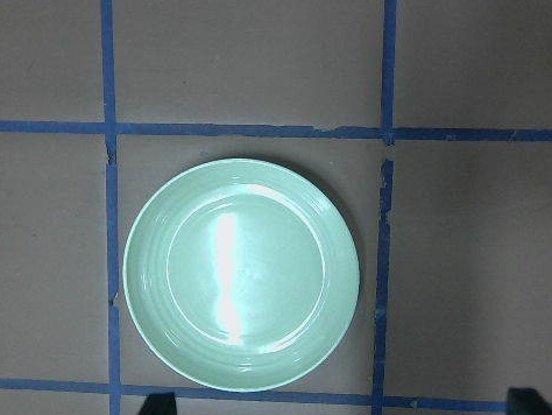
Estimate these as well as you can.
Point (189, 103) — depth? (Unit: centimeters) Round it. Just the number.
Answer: 47
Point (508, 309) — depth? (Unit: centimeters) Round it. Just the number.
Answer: 47
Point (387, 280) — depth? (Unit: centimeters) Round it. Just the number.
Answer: 48
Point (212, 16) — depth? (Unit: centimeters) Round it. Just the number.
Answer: 46
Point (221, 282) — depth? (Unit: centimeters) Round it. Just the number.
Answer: 49
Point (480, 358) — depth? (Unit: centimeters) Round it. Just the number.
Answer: 48
